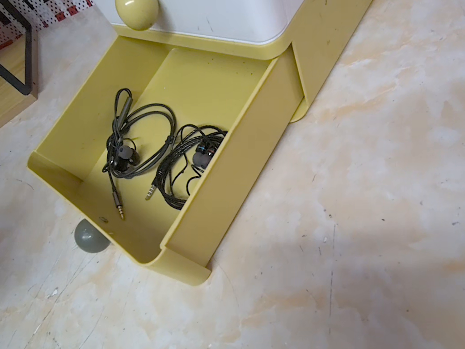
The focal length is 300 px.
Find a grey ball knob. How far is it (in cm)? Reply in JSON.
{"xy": [93, 241], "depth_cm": 24.7}
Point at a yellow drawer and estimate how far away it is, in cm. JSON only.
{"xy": [215, 83], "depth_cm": 30.6}
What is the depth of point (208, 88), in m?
0.307
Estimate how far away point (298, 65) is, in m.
0.215
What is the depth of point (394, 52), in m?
0.246
